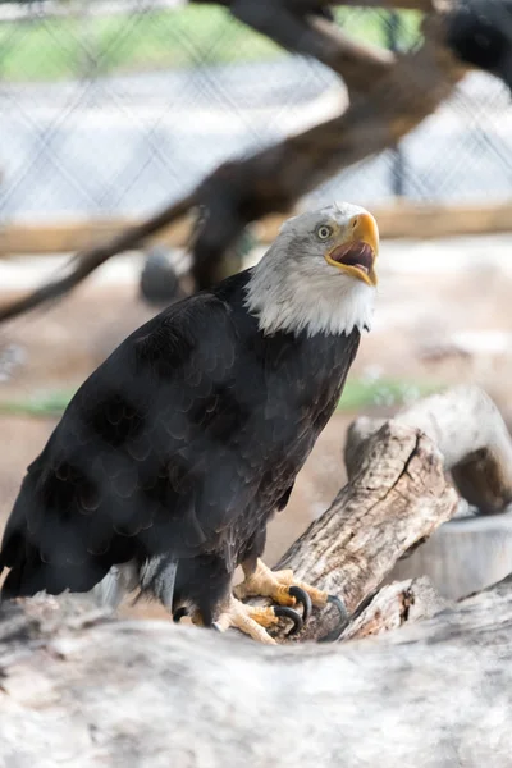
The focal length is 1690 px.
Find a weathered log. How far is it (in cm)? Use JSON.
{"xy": [373, 521], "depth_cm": 239.4}
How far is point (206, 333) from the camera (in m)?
2.141
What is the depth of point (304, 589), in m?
2.282
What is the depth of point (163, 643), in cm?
164.0
